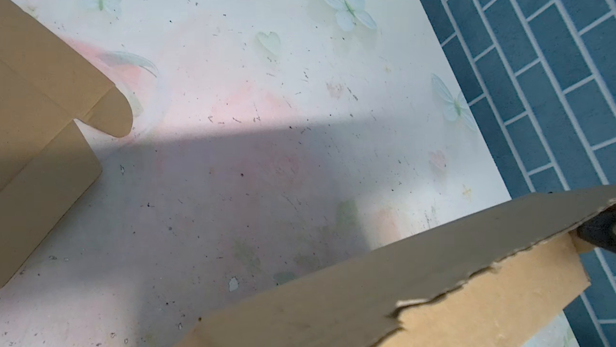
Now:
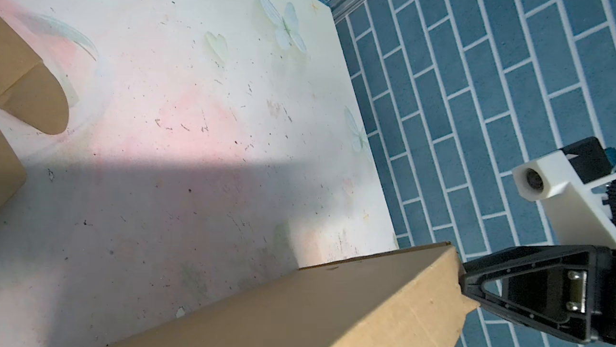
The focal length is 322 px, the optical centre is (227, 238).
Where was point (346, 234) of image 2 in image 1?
[436, 211]
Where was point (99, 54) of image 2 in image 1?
[159, 72]
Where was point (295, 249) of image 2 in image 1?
[364, 228]
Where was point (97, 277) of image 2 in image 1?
[159, 247]
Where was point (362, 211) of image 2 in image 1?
[461, 186]
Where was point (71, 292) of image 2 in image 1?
[137, 258]
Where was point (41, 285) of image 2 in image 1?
[116, 252]
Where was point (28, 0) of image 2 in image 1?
[105, 42]
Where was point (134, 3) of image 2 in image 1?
[188, 24]
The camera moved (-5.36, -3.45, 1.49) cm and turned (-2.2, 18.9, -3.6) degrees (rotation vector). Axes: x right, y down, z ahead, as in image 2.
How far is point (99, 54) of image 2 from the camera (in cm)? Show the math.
In image 1: (159, 72)
Lens distortion: small, but non-square pixels can throw off triangulation
Depth by eye ≈ 26.4 cm
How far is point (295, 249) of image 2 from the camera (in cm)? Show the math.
In image 1: (364, 228)
Lens distortion: small
Without the rotation = (364, 228) rotated by (2.2, -18.9, 3.6) degrees = (251, 222)
Parallax in x = 251 - 295 = -44 px
Pixels from centre = 251 - 227 = 24 px
Depth = (focal length * move right - pixels from centre * move ahead) / parallax = (322 * (-5.36) - 24 * 1.49) / (-44) = (-1725.92 - 35.76) / (-44) = -1761.68 / (-44) = 40.0 cm
